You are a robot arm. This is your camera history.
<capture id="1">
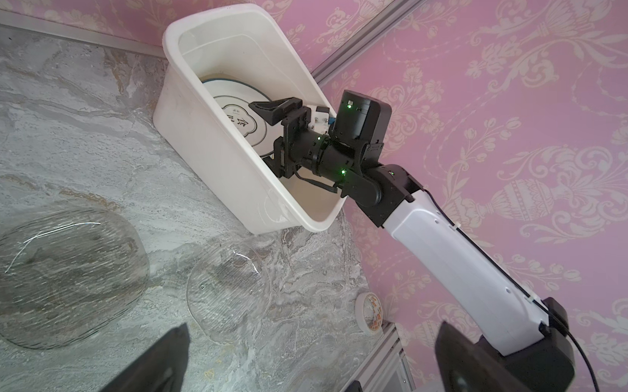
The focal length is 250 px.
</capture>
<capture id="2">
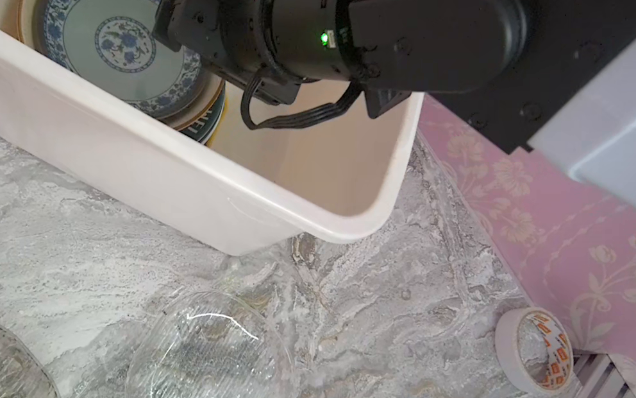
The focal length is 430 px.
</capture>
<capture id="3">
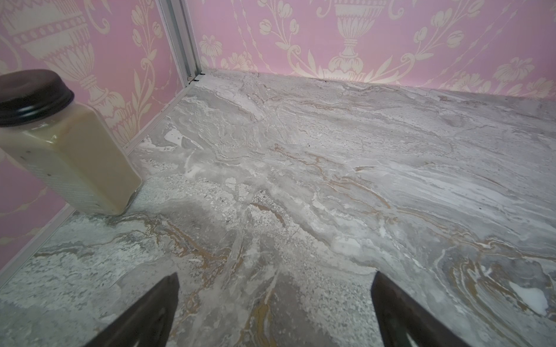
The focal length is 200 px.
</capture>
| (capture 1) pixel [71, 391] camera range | 29.3 cm |
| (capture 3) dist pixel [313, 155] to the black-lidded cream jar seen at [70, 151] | 21.2 cm |
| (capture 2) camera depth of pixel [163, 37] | 26.9 cm |
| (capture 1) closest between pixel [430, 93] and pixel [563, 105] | Pixel [563, 105] |
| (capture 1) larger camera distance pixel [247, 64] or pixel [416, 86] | Pixel [416, 86] |
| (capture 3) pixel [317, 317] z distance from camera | 13.5 cm |
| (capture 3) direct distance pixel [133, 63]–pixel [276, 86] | 23.1 cm |
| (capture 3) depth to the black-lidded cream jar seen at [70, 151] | 13.1 cm |
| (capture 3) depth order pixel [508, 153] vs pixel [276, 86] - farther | Pixel [276, 86] |
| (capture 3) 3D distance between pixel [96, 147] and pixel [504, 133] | 46.0 cm |
